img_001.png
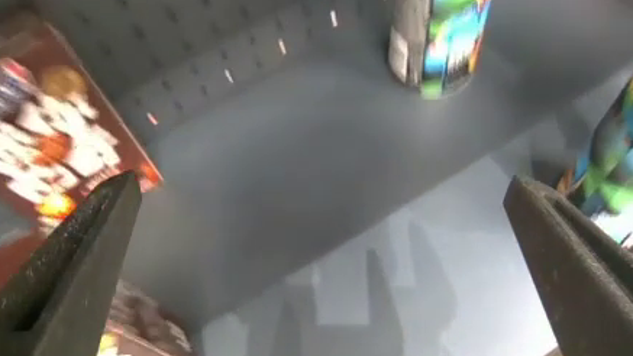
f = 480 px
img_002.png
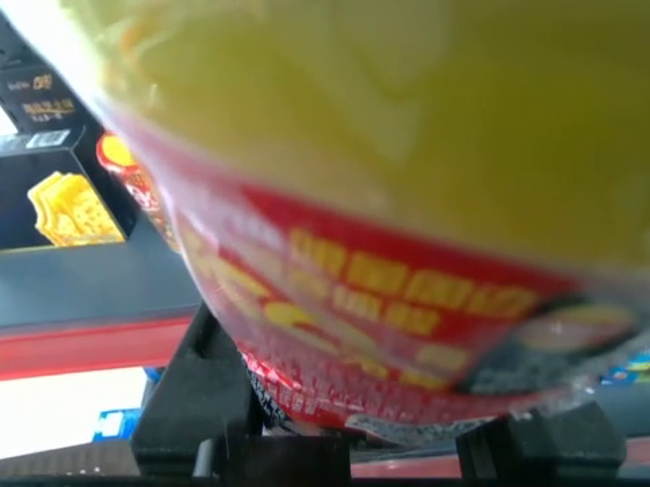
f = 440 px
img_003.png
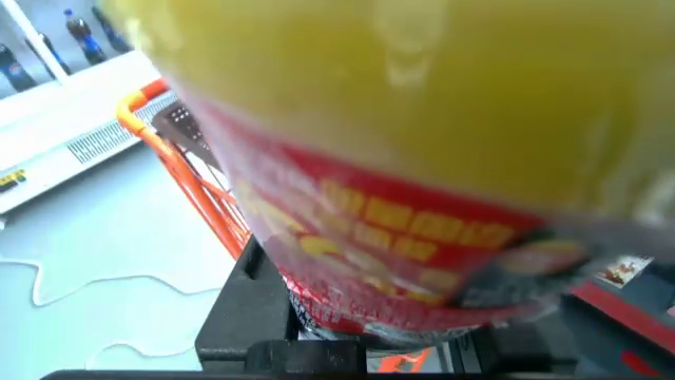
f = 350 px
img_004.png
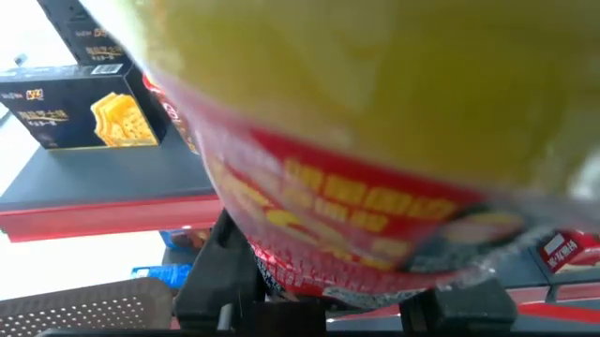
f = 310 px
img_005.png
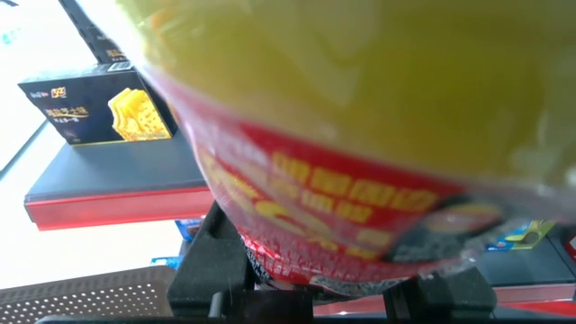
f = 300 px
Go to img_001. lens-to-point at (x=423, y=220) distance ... 0.305m.
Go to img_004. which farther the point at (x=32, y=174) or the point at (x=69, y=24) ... The point at (x=69, y=24).
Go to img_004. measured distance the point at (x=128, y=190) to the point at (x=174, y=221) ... 0.063m.
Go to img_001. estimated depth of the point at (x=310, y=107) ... 0.366m.
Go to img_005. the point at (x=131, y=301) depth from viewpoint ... 0.336m.
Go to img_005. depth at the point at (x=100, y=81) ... 0.338m.
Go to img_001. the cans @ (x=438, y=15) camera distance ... 0.316m.
